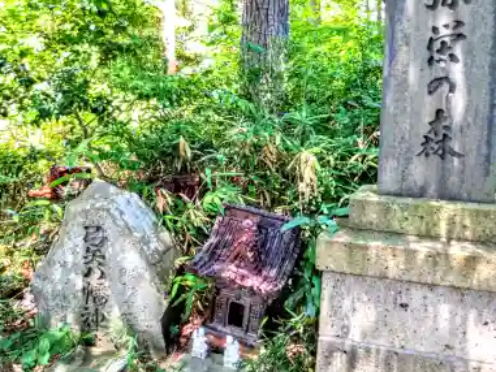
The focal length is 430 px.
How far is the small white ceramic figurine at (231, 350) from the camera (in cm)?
247.1
